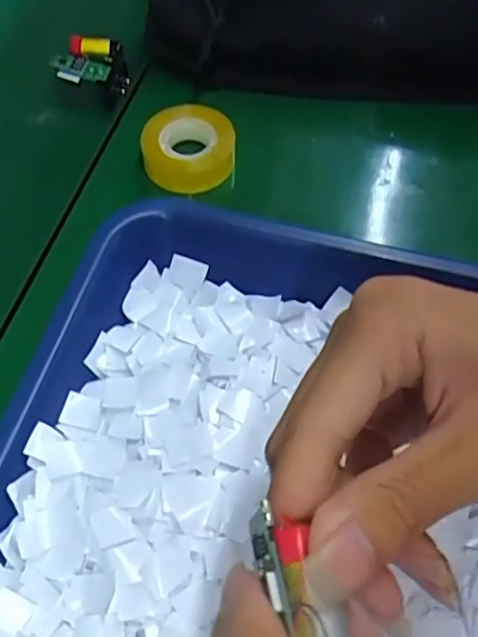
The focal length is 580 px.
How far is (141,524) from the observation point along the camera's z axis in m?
0.234

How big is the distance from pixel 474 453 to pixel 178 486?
13.1 cm

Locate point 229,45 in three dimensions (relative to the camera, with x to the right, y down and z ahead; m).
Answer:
(-0.007, -0.185, 0.393)

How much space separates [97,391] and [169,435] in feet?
0.145

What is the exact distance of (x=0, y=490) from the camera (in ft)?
0.761

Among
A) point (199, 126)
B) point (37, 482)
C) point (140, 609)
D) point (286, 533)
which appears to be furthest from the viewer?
point (199, 126)

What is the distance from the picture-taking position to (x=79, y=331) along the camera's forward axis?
0.277 meters

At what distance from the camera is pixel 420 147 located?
1.380 ft

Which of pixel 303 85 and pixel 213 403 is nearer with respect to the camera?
pixel 213 403

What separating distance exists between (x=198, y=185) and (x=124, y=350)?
0.413 feet

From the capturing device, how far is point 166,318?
0.298m

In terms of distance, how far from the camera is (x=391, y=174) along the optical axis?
0.366m

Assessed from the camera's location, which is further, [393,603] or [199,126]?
[199,126]

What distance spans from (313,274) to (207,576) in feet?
0.517

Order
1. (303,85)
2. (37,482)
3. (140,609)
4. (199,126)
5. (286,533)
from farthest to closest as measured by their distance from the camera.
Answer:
(303,85)
(199,126)
(37,482)
(140,609)
(286,533)

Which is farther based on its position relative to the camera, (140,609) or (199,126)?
(199,126)

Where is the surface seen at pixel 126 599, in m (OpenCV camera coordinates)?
(-0.044, 0.110, 0.221)

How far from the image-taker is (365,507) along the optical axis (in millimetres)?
138

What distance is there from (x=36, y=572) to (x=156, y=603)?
52 millimetres

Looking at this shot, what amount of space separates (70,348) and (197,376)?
0.203 feet

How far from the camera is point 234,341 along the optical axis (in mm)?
288

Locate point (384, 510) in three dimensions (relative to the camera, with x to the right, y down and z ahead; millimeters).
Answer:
(35, 46, 138)

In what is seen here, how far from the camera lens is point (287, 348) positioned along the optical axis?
11.37 inches
